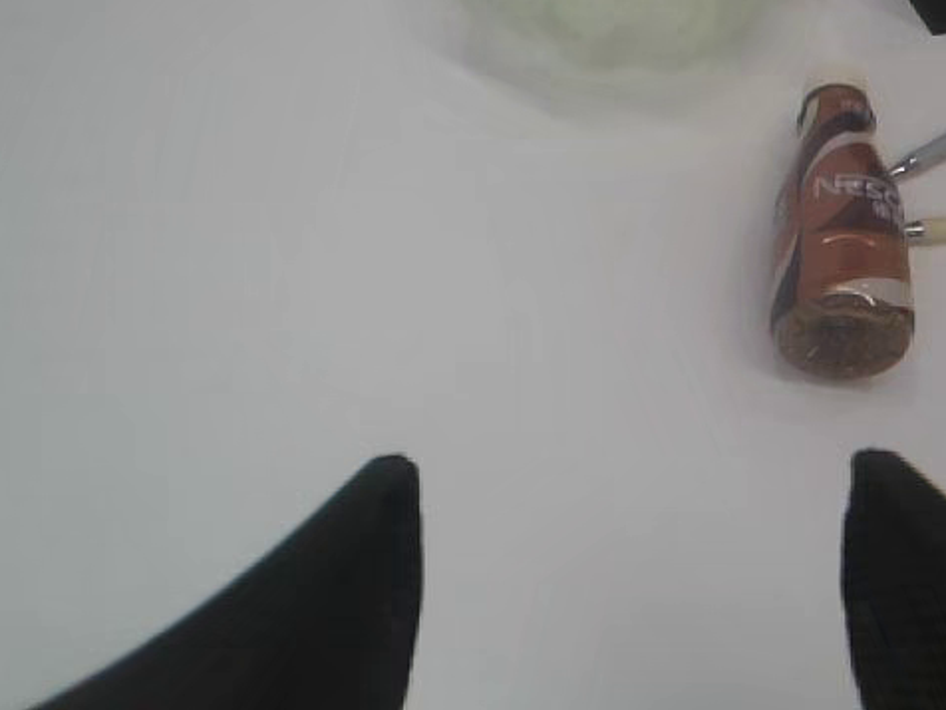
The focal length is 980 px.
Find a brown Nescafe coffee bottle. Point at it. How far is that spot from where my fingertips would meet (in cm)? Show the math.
Where the fingertips would meet: at (635, 524), depth ≈ 12.0 cm
Brown Nescafe coffee bottle: at (841, 279), depth ≈ 37.8 cm
Ahead = object depth - fingertip depth = 37.8 - 12.0 = 25.8 cm
Right of the fingertips ≈ 8.5 cm
Down from the fingertips ≈ -2.7 cm
Straight-line distance = sqrt(ahead^2 + right^2 + down^2) = sqrt(25.8^2 + 8.5^2 + (-2.7)^2) = 27.3 cm
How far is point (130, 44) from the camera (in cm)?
54.4
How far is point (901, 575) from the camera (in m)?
0.099
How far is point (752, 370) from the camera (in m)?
0.417
